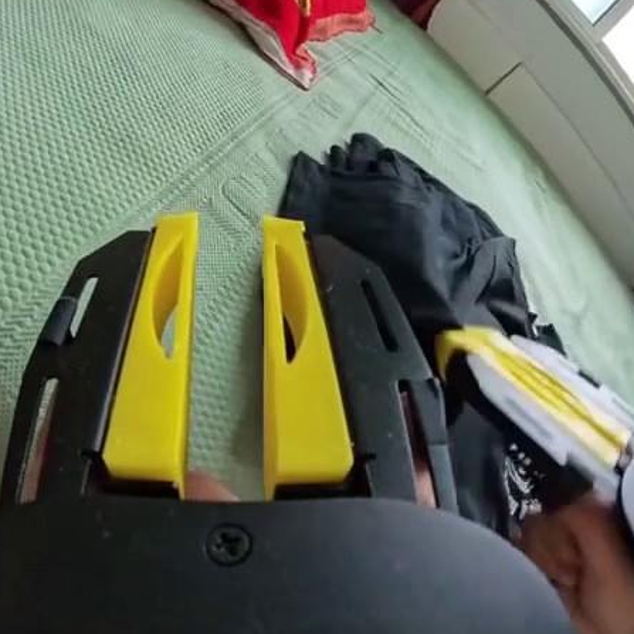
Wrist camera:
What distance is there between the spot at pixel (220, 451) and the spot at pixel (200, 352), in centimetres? About 7.2 centimetres.
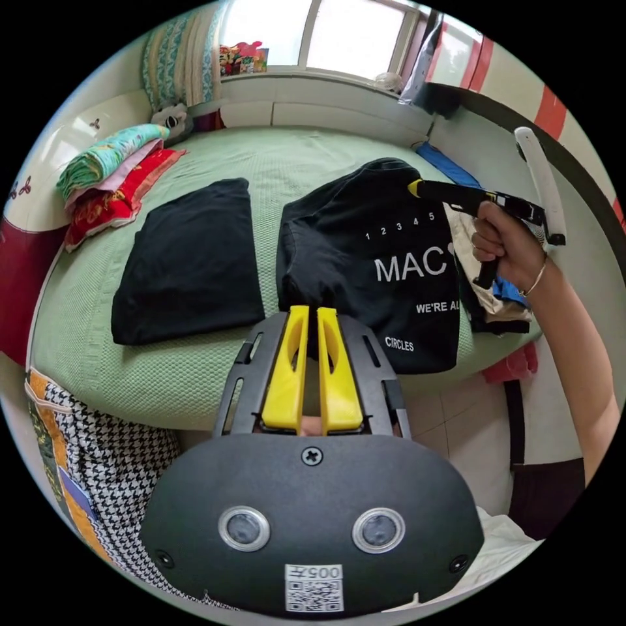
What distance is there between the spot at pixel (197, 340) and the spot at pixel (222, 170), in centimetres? About 70.0 centimetres.
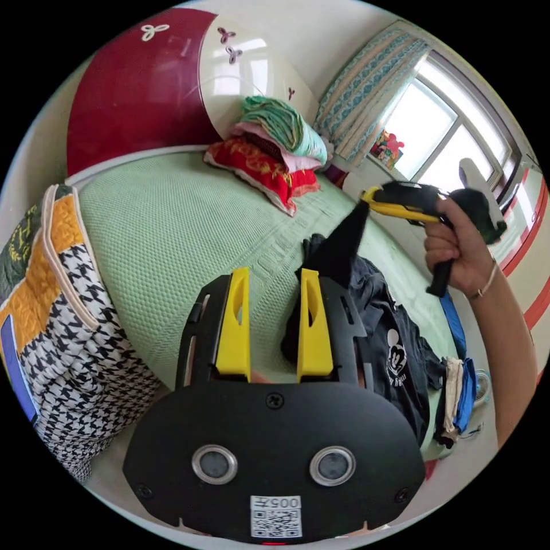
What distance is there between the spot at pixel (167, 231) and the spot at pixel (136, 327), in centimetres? About 19.9 centimetres.
